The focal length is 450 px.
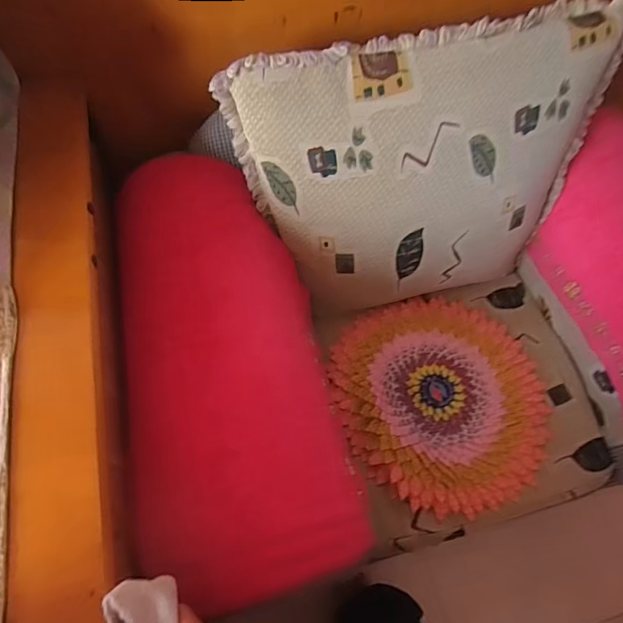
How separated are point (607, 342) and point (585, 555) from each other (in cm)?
68.5

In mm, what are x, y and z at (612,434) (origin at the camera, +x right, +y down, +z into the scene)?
(557, 227, 832)

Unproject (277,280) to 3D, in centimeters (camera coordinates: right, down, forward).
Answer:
(-5.7, -5.1, 75.2)

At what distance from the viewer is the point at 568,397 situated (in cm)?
88.3

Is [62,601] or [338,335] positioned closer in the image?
[62,601]

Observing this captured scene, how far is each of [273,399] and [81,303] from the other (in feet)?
0.91

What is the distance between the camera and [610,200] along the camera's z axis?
0.85 meters

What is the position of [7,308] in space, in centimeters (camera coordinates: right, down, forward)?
(-35.6, -0.3, 53.4)

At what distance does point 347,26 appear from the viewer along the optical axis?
0.75 m

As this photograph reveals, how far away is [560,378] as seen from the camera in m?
0.90

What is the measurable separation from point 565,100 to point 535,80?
0.242ft

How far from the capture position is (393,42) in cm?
68.2

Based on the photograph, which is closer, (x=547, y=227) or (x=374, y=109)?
(x=374, y=109)

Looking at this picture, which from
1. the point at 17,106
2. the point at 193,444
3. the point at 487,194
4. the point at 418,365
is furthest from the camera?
the point at 418,365

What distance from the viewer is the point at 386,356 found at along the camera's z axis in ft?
3.00

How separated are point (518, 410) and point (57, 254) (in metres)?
0.82

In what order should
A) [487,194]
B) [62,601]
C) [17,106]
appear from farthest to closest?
[487,194] > [17,106] > [62,601]

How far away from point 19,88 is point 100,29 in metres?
0.16

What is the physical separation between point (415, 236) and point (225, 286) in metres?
0.36

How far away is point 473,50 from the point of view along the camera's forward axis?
0.69 meters

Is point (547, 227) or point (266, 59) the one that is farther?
point (547, 227)

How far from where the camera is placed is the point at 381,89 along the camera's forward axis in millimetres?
689

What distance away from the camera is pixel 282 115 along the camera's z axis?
683mm
